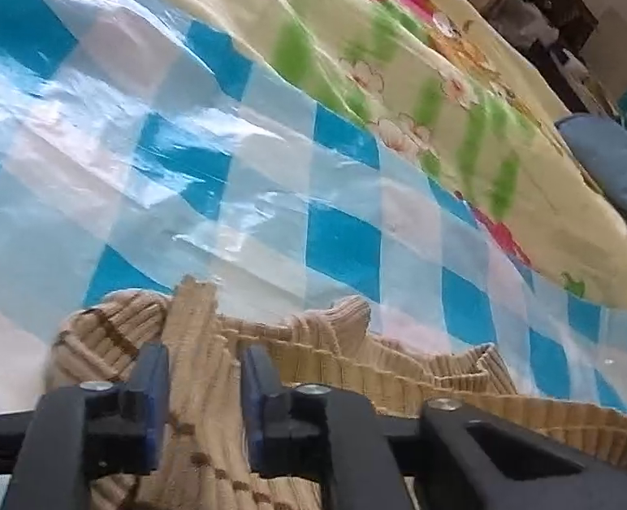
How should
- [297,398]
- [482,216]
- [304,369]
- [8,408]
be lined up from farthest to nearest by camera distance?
[482,216]
[304,369]
[8,408]
[297,398]

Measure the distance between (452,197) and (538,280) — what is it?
0.14 meters

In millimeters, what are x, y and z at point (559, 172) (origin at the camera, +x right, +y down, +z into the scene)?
(262, -82, 596)

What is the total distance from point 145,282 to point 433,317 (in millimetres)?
200

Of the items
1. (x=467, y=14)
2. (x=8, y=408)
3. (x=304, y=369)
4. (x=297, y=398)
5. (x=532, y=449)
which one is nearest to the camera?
(x=532, y=449)

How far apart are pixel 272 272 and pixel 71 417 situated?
0.23 m

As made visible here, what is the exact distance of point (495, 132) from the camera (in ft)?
1.89

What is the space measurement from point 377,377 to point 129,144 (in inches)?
6.66

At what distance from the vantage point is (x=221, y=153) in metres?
0.34

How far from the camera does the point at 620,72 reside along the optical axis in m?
1.81

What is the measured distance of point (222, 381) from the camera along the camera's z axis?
0.21 m

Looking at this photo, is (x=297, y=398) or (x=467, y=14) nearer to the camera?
(x=297, y=398)

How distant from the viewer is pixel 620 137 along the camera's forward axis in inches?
39.00

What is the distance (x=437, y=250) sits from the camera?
1.387 ft

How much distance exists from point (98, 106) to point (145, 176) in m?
0.04

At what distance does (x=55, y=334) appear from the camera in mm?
198

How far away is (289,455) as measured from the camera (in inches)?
4.03

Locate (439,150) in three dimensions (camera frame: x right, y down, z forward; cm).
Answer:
(11.9, -9.5, 54.9)

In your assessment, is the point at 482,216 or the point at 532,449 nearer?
the point at 532,449

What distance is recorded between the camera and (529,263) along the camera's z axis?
0.57 metres

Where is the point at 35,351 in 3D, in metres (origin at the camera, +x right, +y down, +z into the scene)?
(-0.094, 0.035, 0.190)

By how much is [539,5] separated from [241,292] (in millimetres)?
1960

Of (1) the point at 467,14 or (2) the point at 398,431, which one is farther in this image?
(1) the point at 467,14
